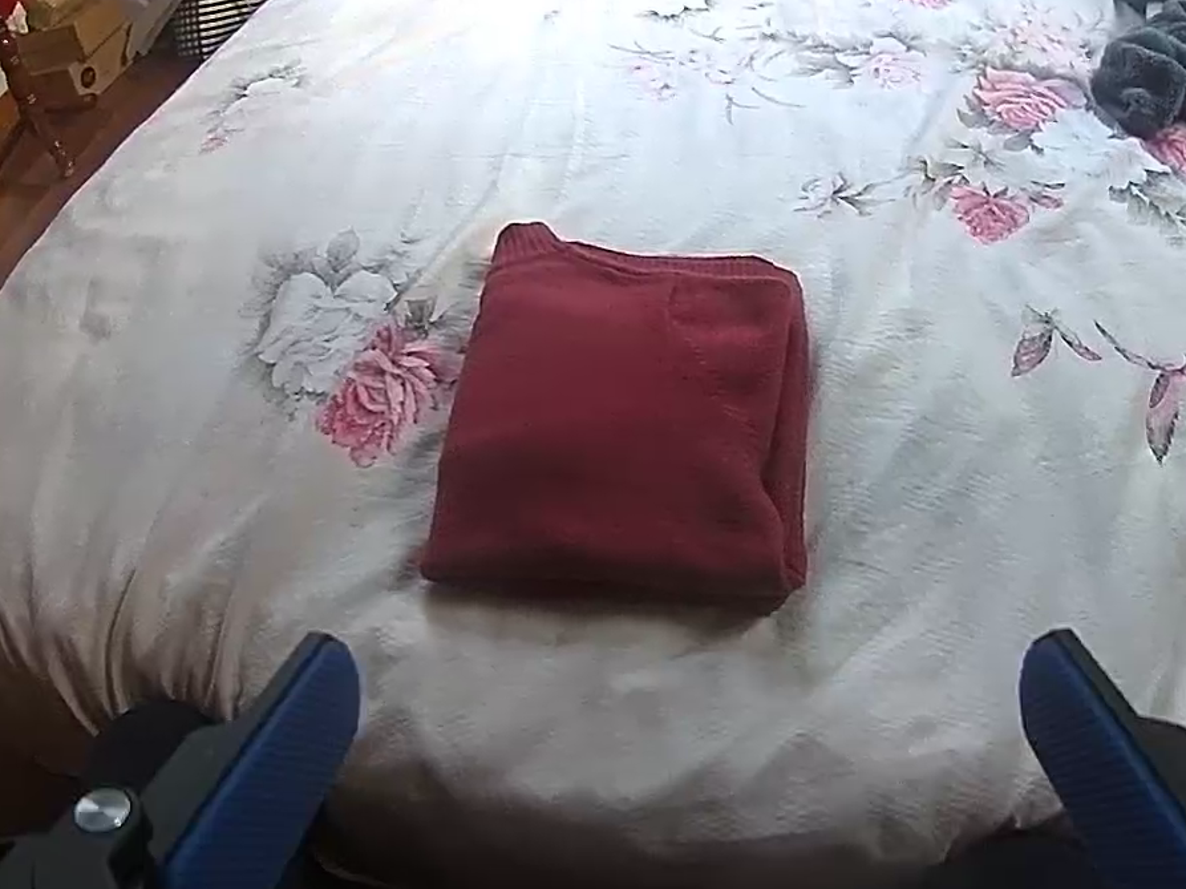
object width the red garment at (624, 437) = 24.4 cm
distance from camera to the flowered bed blanket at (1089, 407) = 58.3 cm
distance camera to the red garment at (624, 437) = 52.3 cm
